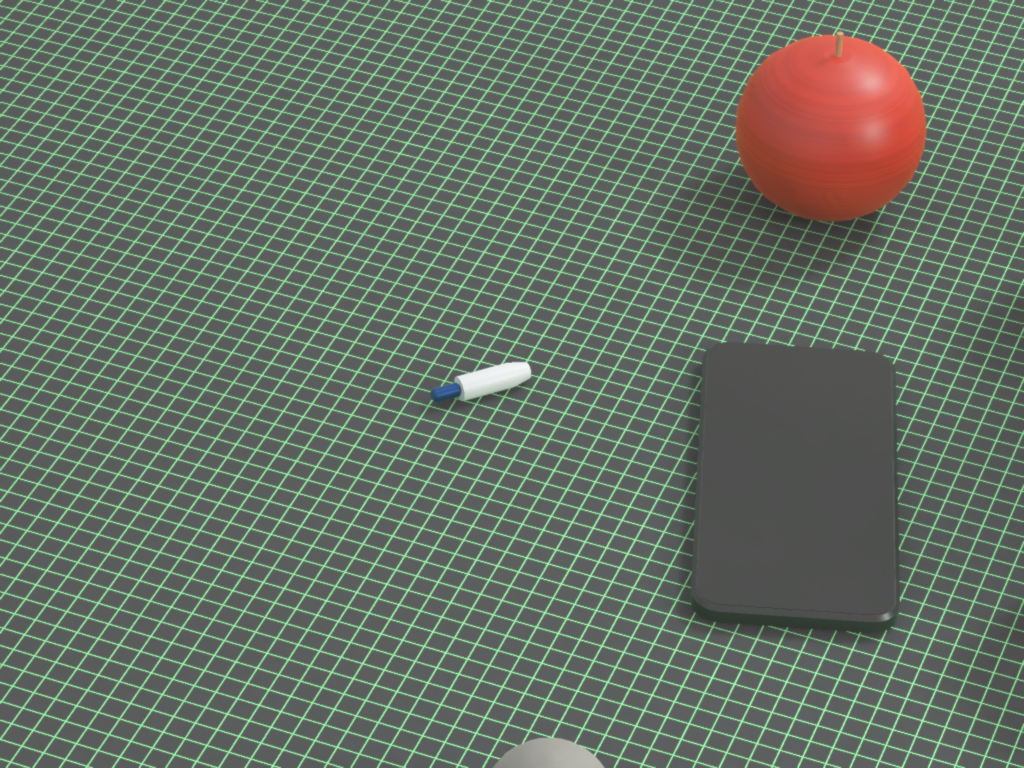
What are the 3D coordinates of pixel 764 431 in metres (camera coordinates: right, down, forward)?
(0.092, 0.017, 1.292)

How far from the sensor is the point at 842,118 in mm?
1360

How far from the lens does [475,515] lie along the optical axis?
1264mm

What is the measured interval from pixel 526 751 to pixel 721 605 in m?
0.13

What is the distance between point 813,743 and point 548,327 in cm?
23.8

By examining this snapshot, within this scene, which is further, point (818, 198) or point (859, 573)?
point (818, 198)

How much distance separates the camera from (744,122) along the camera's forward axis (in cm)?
138.4

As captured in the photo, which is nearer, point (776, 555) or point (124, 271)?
point (776, 555)

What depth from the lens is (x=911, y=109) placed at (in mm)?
1375

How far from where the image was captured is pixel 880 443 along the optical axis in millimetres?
1288

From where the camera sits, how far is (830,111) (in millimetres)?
1360

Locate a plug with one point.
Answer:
[483,382]

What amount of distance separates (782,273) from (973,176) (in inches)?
4.18

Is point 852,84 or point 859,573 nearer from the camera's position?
point 859,573

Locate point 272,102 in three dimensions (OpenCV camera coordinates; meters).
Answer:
(-0.099, -0.117, 1.461)

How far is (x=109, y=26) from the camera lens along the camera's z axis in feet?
4.93

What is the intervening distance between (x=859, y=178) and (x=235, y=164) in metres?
0.25

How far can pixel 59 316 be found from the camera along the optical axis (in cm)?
134.7
